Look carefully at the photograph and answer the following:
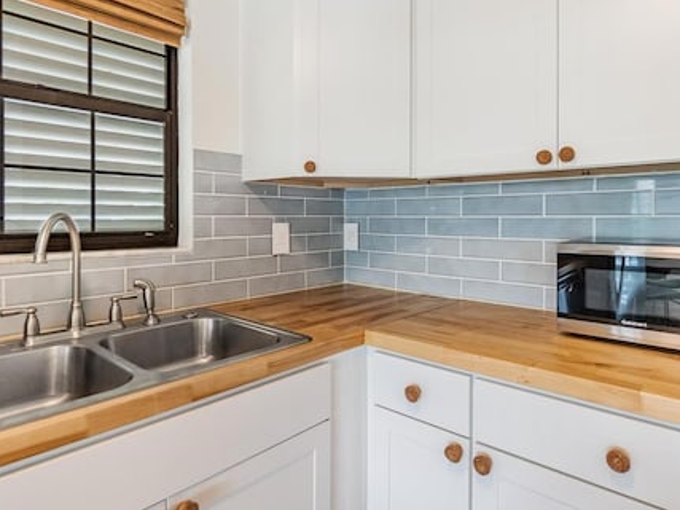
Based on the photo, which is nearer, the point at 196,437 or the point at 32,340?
the point at 196,437

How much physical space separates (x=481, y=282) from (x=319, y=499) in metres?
0.97

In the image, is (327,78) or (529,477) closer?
(529,477)

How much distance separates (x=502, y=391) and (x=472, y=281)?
2.41 feet

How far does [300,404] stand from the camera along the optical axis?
1183 millimetres

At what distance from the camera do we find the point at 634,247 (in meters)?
1.17

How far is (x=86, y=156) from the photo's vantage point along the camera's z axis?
1.45m

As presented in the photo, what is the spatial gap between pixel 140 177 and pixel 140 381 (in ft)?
2.96

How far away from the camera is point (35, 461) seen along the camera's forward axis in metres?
0.76

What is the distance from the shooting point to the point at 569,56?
47.6 inches

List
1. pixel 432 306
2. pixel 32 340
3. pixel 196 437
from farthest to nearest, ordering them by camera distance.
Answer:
pixel 432 306, pixel 32 340, pixel 196 437

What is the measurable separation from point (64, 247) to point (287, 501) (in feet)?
3.25

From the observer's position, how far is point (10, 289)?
1.25 m

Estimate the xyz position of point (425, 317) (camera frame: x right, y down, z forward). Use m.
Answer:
(0.29, 0.21, 1.52)

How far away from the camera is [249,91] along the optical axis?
1708mm

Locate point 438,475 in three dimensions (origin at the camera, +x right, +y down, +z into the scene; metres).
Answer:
(0.27, 0.59, 1.25)

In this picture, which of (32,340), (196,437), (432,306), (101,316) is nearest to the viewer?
(196,437)

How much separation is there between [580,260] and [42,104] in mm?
1669

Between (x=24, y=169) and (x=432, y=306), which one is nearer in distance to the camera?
(x=24, y=169)

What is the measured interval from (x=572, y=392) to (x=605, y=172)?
29.9 inches

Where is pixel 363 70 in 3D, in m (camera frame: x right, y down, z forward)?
(0.09, -0.66, 1.54)

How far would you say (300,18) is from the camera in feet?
5.00

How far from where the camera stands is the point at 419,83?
5.01 feet
